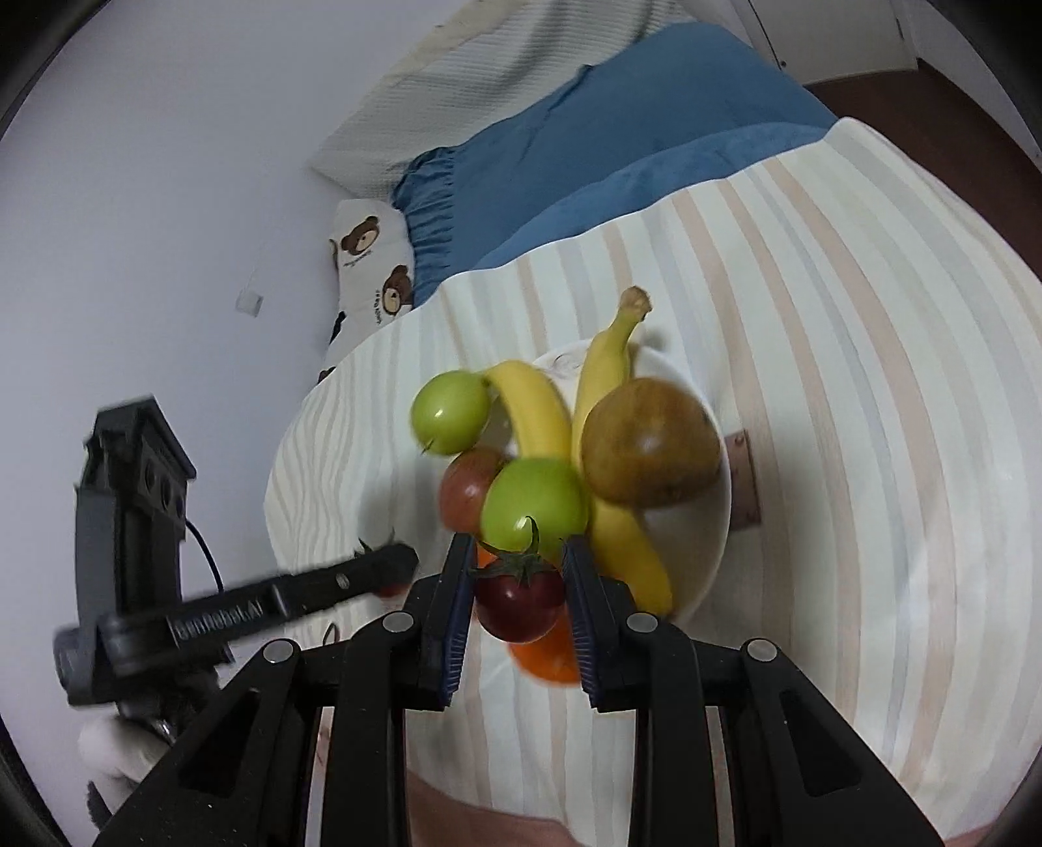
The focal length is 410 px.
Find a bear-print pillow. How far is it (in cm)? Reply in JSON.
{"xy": [370, 236], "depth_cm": 111.4}
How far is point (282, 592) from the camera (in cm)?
10.7
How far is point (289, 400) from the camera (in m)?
1.053
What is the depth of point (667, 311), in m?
0.228
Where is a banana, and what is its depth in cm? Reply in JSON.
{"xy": [533, 404], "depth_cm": 24.1}
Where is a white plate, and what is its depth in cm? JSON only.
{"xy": [689, 533], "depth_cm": 17.6}
